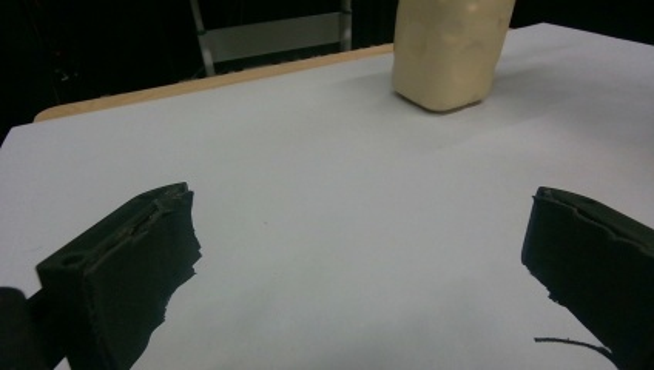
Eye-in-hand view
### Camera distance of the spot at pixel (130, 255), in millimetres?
About 64mm.

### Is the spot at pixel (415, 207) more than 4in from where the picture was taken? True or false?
true

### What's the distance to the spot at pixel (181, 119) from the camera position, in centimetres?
The depth is 34.0cm.

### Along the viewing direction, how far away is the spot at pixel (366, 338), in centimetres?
Depth: 15.8cm.

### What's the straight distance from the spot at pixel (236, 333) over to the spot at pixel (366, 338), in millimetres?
roughly 62mm

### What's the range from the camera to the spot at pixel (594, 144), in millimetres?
About 285mm.

